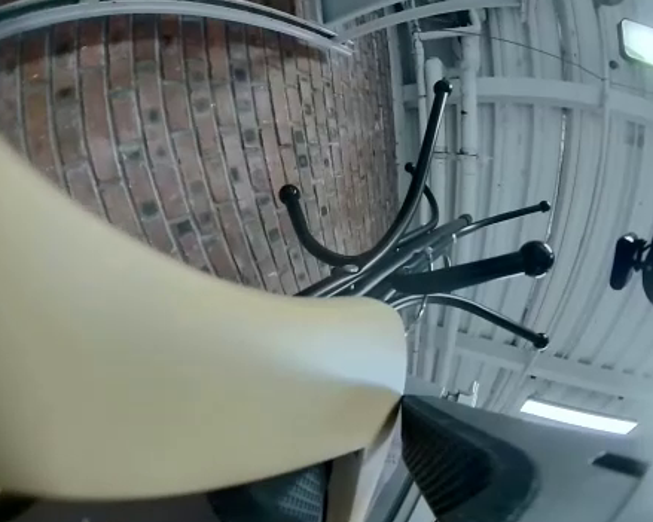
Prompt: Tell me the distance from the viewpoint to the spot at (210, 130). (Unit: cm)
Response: 51.7 cm

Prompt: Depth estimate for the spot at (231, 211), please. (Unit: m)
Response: 0.600 m

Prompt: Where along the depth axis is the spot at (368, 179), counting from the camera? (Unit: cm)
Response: 106.7 cm

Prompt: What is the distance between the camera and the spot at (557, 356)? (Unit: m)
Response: 1.195 m

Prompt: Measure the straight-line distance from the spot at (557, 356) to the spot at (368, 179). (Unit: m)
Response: 2.127 m

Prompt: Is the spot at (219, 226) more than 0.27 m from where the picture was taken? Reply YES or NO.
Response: YES

